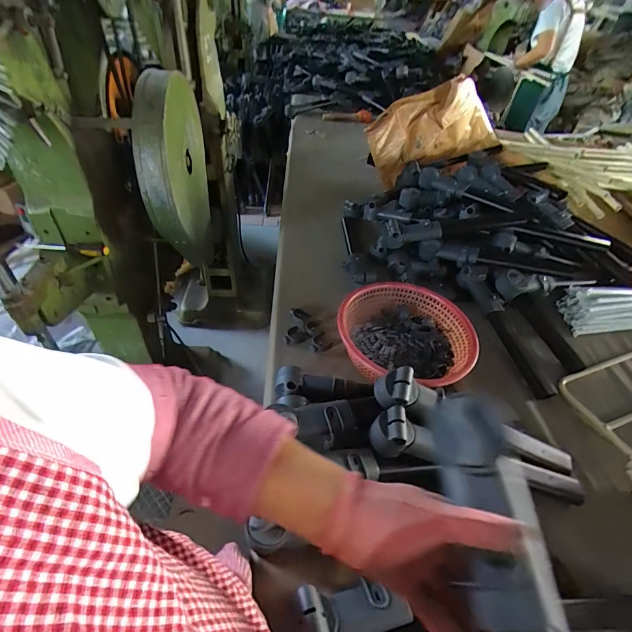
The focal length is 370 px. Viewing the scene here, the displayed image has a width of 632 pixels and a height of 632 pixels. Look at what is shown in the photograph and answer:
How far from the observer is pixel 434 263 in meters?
1.057

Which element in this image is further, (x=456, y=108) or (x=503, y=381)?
(x=456, y=108)

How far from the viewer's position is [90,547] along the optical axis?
15.3cm

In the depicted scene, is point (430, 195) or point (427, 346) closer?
point (427, 346)

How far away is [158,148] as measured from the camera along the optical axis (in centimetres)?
85.1

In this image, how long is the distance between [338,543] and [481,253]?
994mm

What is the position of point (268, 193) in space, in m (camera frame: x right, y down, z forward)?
(-0.346, -0.887, 2.643)

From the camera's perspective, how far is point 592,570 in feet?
2.089

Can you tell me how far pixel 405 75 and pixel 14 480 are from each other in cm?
271.4

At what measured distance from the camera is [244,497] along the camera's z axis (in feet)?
0.966

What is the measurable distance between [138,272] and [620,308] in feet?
4.963

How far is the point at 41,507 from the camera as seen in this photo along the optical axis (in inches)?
5.75

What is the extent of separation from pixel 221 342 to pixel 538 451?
1.557 m

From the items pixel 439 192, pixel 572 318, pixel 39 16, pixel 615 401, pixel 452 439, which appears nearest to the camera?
pixel 452 439

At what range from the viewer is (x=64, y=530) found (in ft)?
0.489

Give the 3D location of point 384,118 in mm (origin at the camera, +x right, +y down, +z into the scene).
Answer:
(260, -749, 1382)

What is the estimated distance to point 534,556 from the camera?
0.809 ft

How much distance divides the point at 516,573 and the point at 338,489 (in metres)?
0.132

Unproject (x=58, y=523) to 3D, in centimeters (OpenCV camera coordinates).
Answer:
(-10.5, 8.4, 14.9)

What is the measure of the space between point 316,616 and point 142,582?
1.296 ft

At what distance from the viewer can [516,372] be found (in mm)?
856

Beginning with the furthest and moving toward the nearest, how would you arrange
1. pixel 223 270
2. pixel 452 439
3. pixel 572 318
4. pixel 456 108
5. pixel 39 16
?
pixel 223 270
pixel 456 108
pixel 572 318
pixel 39 16
pixel 452 439
